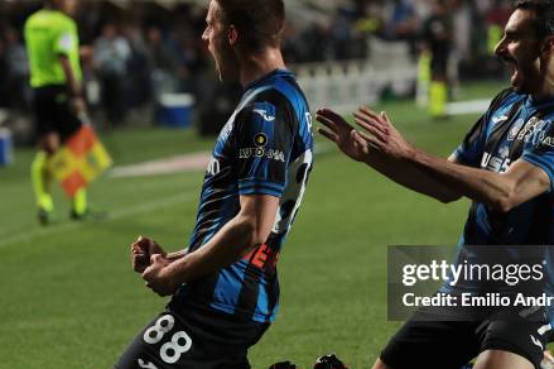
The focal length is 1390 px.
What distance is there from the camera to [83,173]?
14.0 m

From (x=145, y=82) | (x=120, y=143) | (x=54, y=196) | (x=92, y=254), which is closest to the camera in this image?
(x=92, y=254)

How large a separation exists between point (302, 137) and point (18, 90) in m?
20.2

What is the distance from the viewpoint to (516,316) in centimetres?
595

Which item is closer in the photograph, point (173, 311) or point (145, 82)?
point (173, 311)

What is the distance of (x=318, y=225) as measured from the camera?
42.4 ft

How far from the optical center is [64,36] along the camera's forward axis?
14.0 m

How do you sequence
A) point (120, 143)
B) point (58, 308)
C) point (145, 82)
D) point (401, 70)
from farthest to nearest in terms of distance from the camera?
point (401, 70) → point (145, 82) → point (120, 143) → point (58, 308)

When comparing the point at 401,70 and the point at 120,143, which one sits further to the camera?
the point at 401,70

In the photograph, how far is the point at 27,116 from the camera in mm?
25281

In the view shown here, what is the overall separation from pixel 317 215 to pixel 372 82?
19102mm

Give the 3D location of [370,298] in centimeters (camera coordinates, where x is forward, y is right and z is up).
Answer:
(920, 62, -76)

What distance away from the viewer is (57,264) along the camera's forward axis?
11.4m

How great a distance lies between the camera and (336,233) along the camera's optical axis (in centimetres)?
1238

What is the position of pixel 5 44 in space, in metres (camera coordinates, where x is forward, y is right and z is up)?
(25.51, -4.94, 2.54)

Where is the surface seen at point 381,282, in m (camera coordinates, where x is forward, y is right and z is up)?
(9.79, 0.74, -0.69)

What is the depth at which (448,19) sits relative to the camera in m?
27.4

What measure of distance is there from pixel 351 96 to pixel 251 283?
83.2 feet

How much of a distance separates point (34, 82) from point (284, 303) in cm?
615

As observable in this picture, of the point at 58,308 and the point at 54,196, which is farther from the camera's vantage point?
the point at 54,196

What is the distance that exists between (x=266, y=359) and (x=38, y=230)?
20.9 ft

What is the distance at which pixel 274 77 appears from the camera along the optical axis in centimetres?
542

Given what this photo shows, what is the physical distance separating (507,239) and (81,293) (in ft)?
15.4
